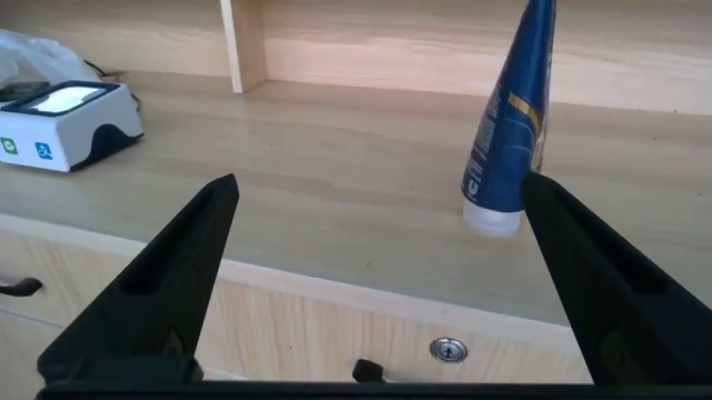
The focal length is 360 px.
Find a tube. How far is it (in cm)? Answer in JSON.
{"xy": [507, 148], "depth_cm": 23.4}
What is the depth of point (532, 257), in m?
0.276
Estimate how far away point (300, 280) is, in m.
0.254
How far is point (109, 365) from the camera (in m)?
0.057
